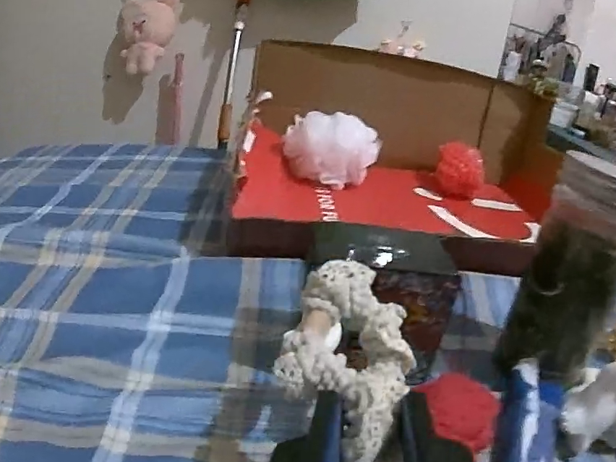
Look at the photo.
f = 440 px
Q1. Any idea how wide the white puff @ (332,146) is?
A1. 9.6 centimetres

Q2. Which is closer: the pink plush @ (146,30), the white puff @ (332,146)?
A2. the white puff

